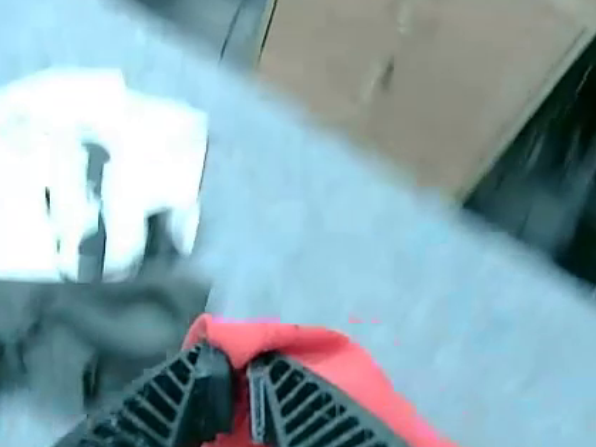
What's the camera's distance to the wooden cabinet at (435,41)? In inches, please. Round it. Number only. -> 43
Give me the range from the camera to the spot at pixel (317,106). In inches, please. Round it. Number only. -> 49
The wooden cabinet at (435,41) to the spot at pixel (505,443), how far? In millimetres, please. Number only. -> 801
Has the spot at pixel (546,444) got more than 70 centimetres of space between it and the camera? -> no
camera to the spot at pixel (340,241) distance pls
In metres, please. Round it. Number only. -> 0.49
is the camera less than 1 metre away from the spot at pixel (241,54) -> no
